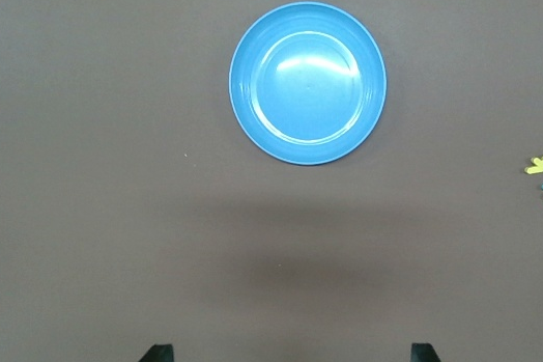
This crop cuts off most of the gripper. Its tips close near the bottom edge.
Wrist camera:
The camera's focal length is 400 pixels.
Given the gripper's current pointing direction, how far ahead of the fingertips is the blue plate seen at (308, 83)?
0.372 meters more.
